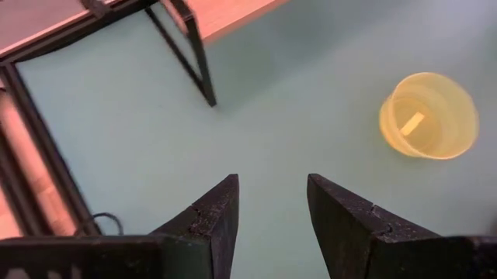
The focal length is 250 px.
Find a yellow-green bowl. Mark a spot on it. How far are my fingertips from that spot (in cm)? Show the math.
Where the fingertips would meet: at (273, 186), depth ≈ 11.0 cm
Yellow-green bowl: at (427, 116), depth ≈ 36.8 cm
Forward = object depth - fingertip depth = 36.8 - 11.0 = 25.8 cm
Right of the fingertips ≈ 25.1 cm
Down from the fingertips ≈ -5.7 cm
Straight-line distance = √(forward² + right² + down²) = √(25.8² + 25.1² + (-5.7)²) = 36.4 cm
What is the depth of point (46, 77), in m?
0.36
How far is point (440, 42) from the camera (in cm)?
41.2
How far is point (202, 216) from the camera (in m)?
0.07
